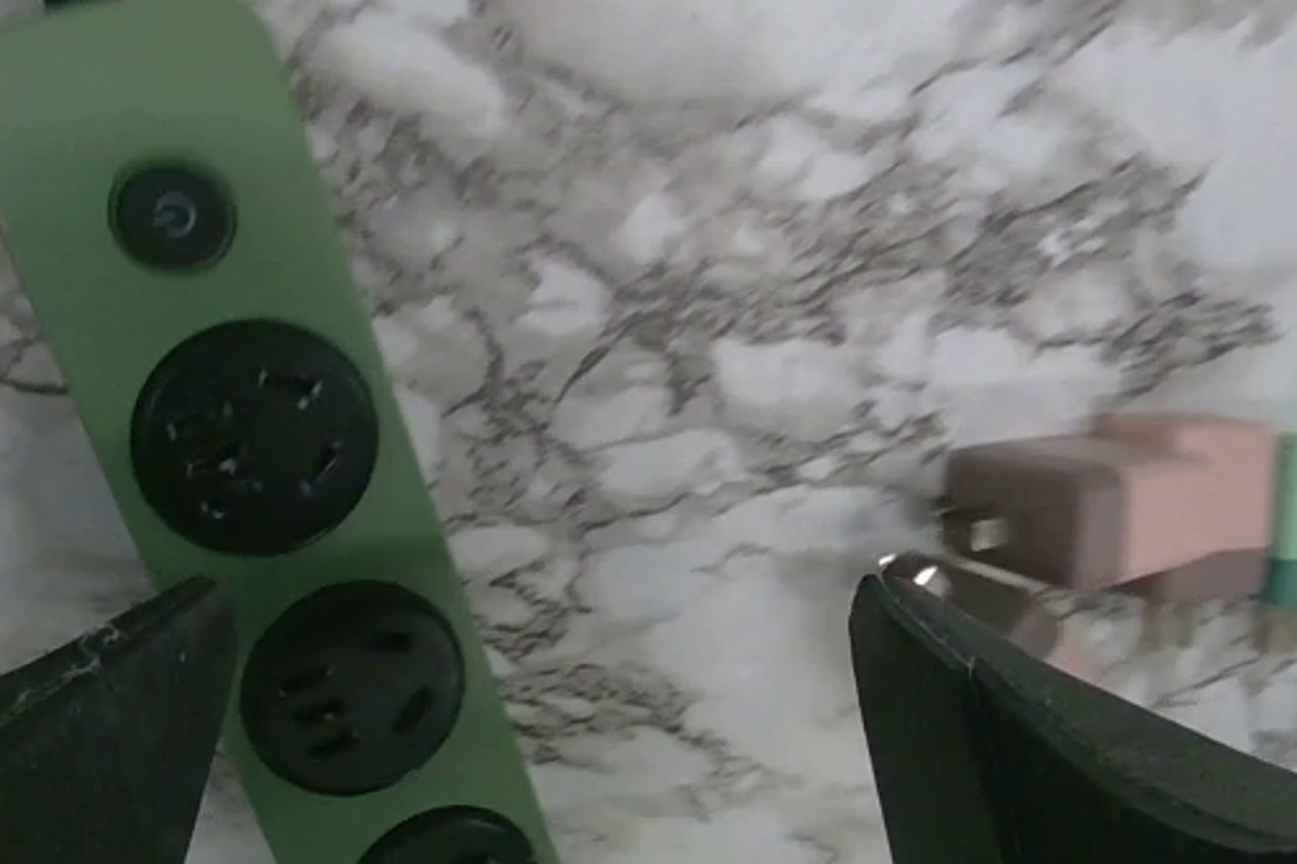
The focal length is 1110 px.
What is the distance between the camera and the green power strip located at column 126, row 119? Approx. 15.7 centimeters
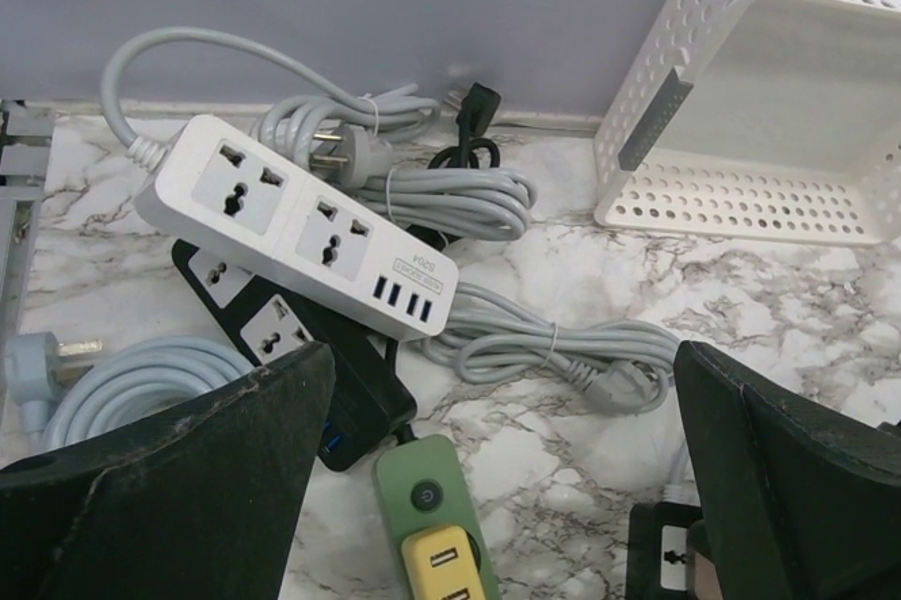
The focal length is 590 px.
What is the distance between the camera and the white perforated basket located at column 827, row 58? Approx. 43.7 centimeters
